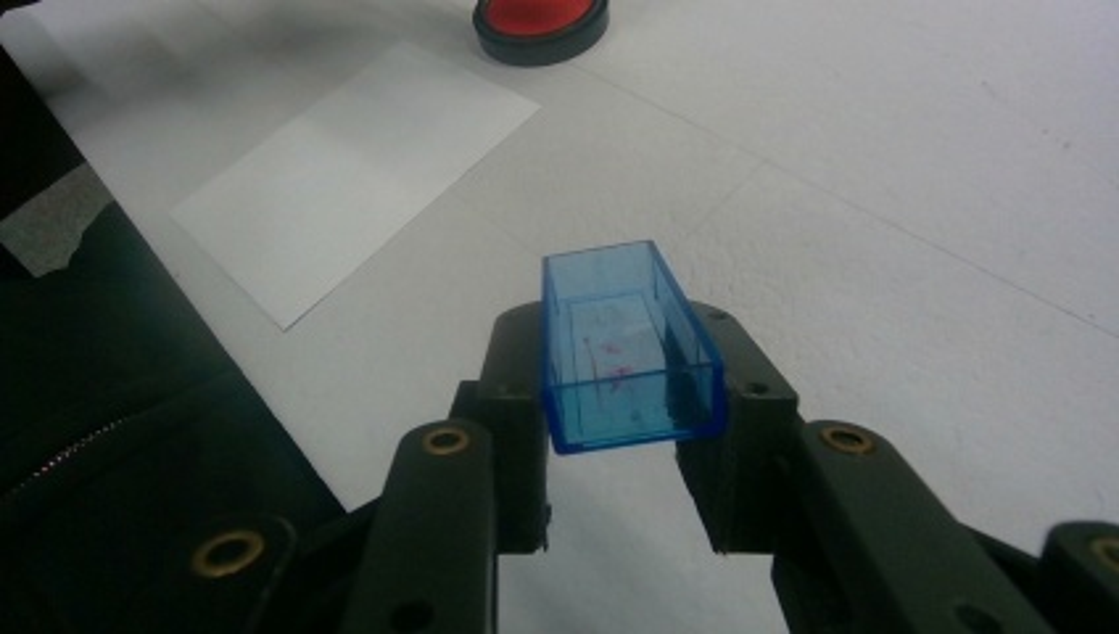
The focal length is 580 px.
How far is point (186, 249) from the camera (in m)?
0.252
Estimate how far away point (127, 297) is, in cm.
27.2
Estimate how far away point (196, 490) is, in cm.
19.3
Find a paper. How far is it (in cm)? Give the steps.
Location: (294, 217)
Edges: (228, 271), (459, 69)
Apparent size = √((459 - 228)² + (271 - 69)²) = 307 px
True size ≈ 14.5 cm
Distance = focal length × true size / apparent size = 580 × 14.5 / 307 = 27.4 cm
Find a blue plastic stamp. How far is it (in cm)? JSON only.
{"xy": [634, 389], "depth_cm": 7.9}
